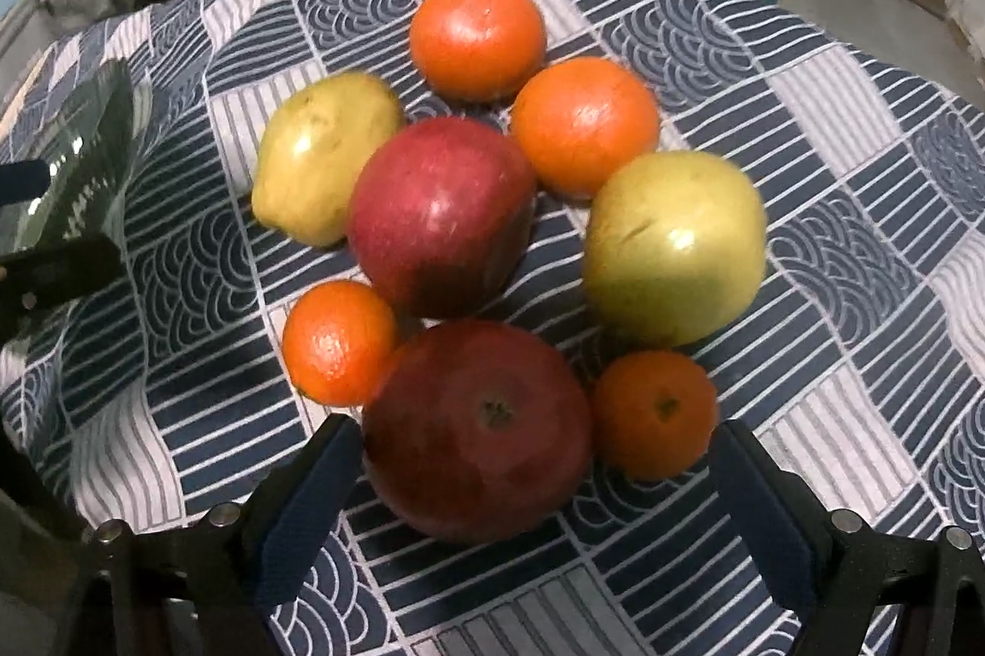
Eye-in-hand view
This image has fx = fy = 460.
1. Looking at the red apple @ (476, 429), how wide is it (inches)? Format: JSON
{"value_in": 2.5}
